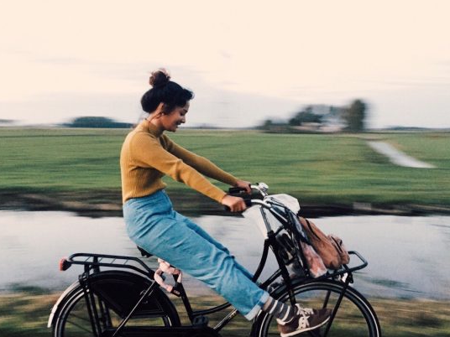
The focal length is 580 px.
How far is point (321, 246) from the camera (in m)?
2.889
